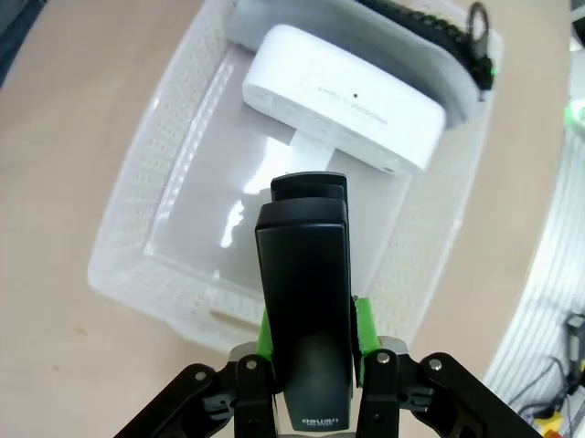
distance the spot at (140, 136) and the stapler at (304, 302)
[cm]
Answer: 14.0
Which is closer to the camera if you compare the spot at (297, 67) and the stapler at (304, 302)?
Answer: stapler at (304, 302)
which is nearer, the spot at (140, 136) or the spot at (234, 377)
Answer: spot at (234, 377)
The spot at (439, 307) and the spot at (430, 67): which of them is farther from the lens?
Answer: spot at (439, 307)
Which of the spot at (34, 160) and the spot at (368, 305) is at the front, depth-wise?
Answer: spot at (368, 305)
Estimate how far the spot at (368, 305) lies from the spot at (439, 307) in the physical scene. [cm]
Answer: 20.1
